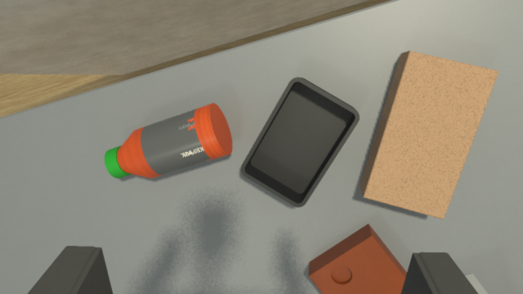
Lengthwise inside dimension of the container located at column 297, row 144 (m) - 0.094m
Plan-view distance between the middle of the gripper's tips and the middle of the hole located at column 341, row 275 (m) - 0.132m
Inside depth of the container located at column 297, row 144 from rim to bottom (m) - 0.029m
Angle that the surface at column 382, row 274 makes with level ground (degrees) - 0°
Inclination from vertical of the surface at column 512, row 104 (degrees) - 90°
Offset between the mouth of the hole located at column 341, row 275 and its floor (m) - 0.005m
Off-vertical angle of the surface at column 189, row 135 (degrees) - 80°
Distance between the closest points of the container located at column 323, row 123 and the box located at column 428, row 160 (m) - 0.022m
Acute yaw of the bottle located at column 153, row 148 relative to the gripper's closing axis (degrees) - 20°
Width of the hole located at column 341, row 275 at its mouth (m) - 0.019m
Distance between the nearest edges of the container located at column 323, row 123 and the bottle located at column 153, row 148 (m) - 0.015m
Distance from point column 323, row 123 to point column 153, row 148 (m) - 0.157m
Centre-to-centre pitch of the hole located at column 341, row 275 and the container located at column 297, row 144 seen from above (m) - 0.131m
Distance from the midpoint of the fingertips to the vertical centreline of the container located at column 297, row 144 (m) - 0.004m
